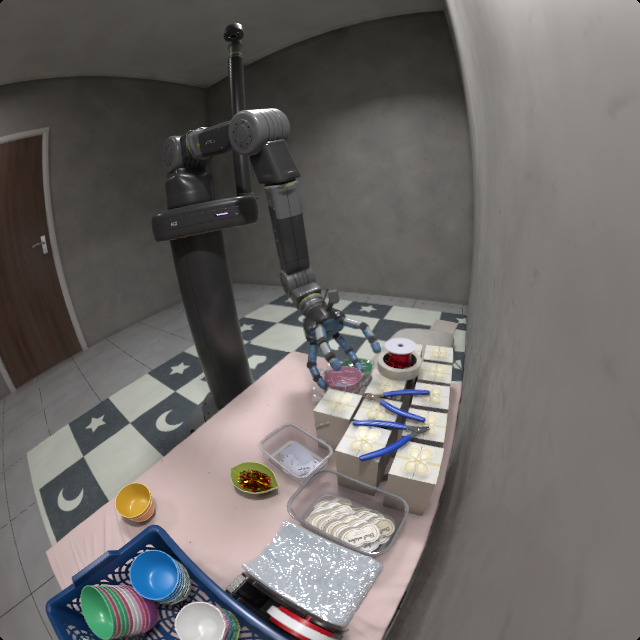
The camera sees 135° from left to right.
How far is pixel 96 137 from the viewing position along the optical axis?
1.452m

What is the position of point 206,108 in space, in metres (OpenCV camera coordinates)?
(-1.376, -2.564, 2.382)

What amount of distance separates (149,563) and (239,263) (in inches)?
122.17

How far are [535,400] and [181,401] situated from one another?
4.471 ft

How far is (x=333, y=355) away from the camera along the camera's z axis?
0.495 meters

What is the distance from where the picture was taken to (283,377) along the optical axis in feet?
2.604

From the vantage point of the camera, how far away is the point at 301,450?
0.525m

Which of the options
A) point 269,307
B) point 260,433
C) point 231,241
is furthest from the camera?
point 231,241

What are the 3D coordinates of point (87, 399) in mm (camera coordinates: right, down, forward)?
(-1402, 480, 1162)

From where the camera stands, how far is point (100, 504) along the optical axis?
585 millimetres

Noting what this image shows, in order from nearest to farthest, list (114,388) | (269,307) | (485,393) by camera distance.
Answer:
(485,393)
(114,388)
(269,307)

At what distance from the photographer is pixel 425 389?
0.511 metres

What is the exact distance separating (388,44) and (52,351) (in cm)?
381.0

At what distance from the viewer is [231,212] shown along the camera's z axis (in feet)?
2.036

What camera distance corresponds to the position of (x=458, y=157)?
1575mm

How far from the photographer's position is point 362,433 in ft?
1.398

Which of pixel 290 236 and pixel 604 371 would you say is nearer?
pixel 604 371

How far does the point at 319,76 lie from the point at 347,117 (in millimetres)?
542

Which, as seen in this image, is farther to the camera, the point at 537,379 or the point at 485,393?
the point at 485,393

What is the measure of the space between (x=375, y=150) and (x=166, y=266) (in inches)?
90.52

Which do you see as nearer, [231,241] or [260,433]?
[260,433]

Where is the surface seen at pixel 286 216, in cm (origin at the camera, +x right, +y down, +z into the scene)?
(-7.0, -21.5, 53.4)

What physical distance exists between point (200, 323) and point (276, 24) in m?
2.579
